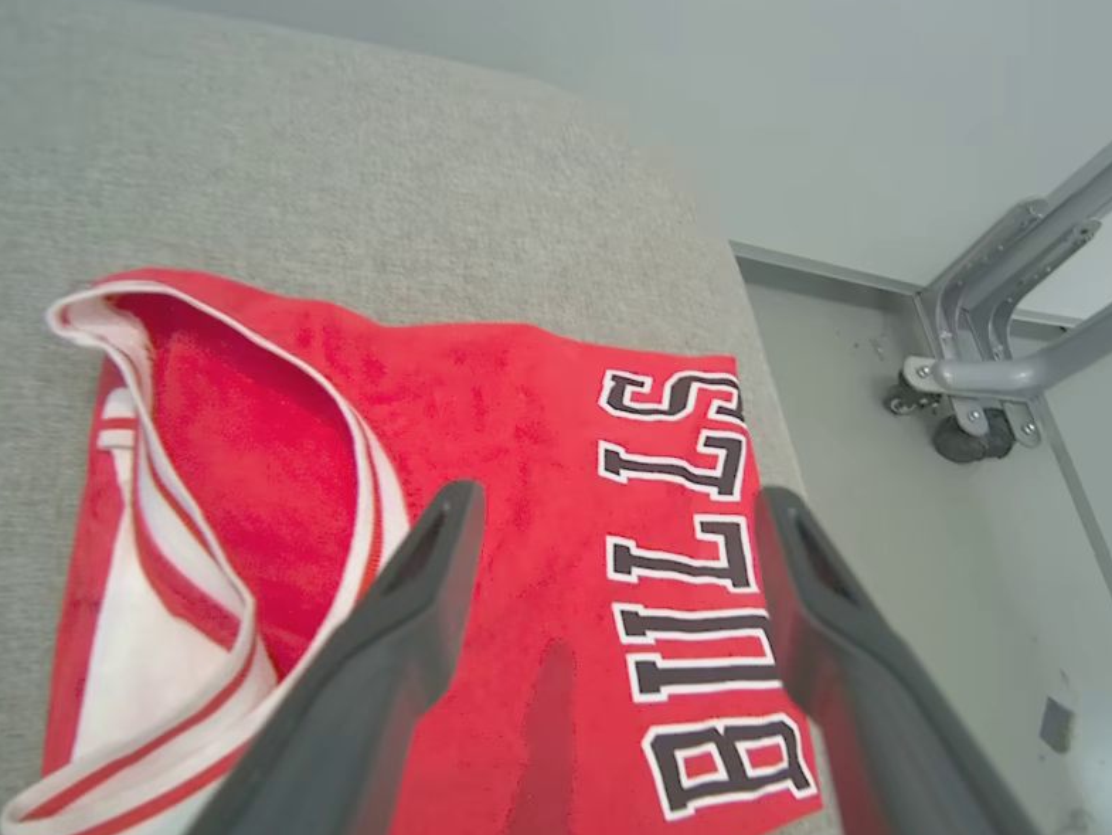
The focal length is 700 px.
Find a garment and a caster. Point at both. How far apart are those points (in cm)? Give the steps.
Garment: pixel (292, 416), depth ≈ 18.6 cm
Caster: pixel (965, 448), depth ≈ 75.5 cm
Offset in the image plane ≈ 46.1 cm
Depth offset = 75.5 - 18.6 = 56.9 cm
Total distance = sqrt(offset in the image plane^2 + depth offset^2) = sqrt(46.1^2 + 56.9^2) = 73.2 cm
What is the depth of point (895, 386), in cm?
78.6
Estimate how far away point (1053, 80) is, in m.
0.627
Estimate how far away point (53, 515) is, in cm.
17.4
